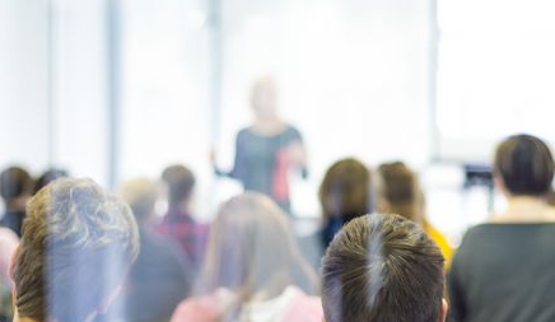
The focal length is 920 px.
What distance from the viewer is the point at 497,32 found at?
185 inches

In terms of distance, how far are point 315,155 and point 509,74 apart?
1.29 m

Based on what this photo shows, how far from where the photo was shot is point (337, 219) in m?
2.57

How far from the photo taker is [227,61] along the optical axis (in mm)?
5820

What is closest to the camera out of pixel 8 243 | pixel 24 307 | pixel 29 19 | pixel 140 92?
pixel 24 307

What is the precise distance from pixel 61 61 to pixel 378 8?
6.23 ft

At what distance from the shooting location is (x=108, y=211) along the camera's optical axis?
143cm

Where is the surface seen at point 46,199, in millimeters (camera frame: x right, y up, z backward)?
(-348, -58, -1426)

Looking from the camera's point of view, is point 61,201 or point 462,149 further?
point 462,149

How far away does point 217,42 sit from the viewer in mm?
5878

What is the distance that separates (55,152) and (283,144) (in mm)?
1126

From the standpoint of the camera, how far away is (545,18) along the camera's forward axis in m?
4.70

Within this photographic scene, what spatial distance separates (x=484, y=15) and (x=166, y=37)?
213 centimetres

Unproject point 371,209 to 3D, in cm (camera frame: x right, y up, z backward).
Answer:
(26, -13, -255)

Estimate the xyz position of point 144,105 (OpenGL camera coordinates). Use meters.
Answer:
(-0.82, 0.34, -5.80)

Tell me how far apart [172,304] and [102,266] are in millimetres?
1531

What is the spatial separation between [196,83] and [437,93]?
162 cm

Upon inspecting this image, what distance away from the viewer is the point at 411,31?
5466 millimetres

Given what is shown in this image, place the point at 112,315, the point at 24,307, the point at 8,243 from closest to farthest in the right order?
1. the point at 24,307
2. the point at 8,243
3. the point at 112,315

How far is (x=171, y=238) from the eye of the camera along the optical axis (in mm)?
3495

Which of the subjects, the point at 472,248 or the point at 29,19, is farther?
the point at 29,19

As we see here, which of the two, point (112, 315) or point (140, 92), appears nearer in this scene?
point (112, 315)

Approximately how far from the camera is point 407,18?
5.49 m
